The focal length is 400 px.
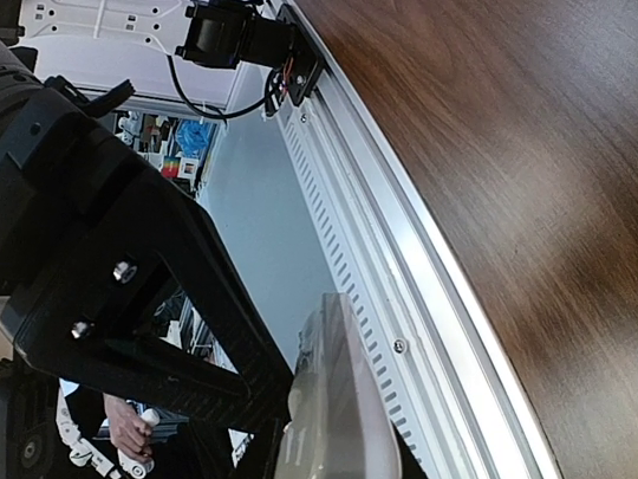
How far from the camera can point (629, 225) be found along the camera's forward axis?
0.147 m

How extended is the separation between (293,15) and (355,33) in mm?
186

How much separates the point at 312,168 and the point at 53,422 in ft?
1.124

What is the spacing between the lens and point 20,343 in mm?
86

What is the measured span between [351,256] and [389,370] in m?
0.105

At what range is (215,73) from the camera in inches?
27.30

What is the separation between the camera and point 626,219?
148 millimetres

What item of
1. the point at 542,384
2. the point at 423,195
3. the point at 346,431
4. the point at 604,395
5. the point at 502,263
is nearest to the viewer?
the point at 346,431

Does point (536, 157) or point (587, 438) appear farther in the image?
point (536, 157)

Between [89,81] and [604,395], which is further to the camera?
[89,81]

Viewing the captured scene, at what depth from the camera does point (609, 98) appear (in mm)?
153

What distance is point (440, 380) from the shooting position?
249mm

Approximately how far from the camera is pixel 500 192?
21.7 cm

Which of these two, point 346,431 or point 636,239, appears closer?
point 346,431

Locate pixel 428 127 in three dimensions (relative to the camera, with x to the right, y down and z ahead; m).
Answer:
(0.078, -0.080, 0.272)

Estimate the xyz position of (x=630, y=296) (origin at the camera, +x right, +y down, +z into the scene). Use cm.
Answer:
(14.3, 2.8, 14.5)

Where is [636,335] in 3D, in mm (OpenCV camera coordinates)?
(145, 46, 140)

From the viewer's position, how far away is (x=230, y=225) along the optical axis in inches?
26.19

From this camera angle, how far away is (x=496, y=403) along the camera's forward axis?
0.207 metres

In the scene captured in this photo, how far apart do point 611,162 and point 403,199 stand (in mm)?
159

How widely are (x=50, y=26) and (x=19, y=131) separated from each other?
372 millimetres

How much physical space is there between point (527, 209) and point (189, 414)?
191 mm

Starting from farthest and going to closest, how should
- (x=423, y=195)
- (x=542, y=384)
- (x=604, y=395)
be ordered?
1. (x=423, y=195)
2. (x=542, y=384)
3. (x=604, y=395)
